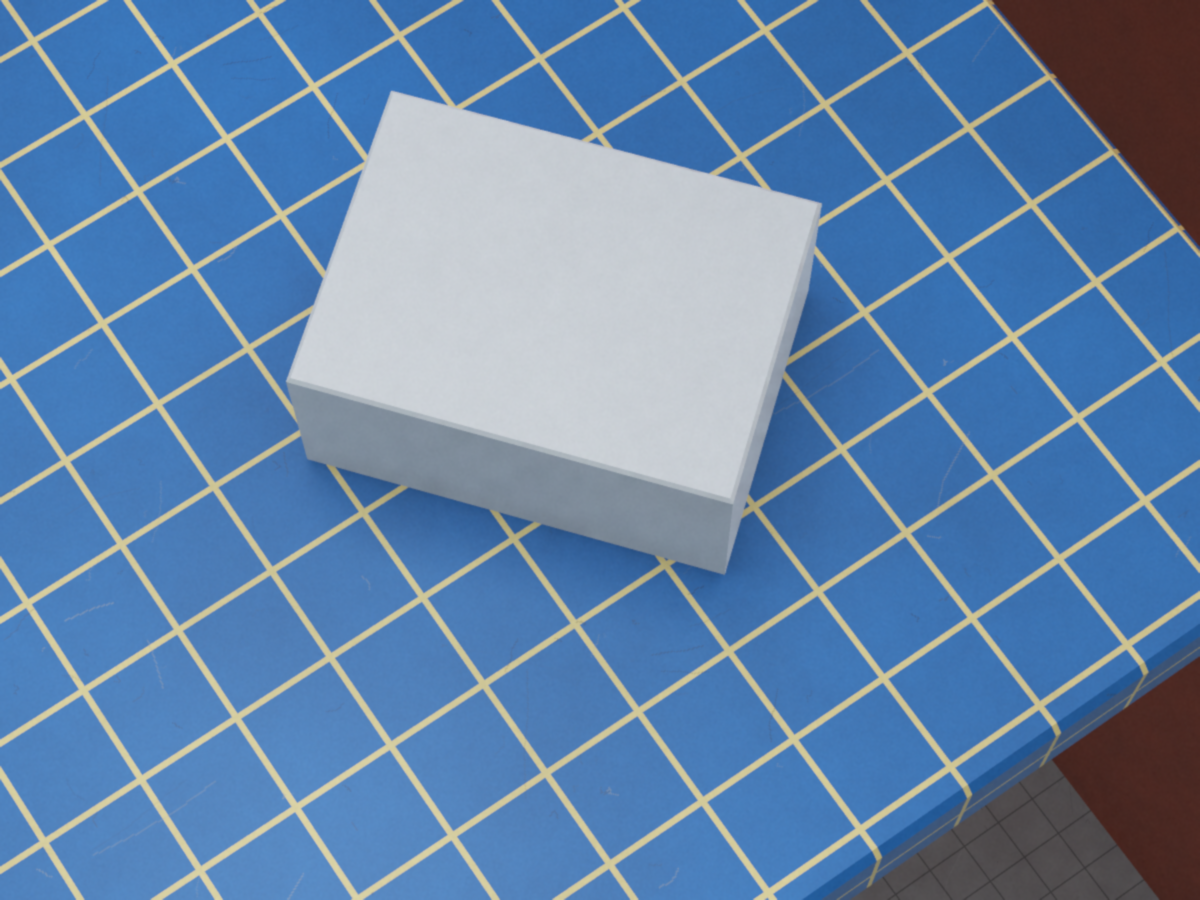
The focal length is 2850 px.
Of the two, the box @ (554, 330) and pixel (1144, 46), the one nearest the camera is the box @ (554, 330).
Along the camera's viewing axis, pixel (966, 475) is 24 in out.
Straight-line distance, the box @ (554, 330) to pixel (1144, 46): 18 in.
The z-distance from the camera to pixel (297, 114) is 26 in.
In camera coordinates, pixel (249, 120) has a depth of 26 in.
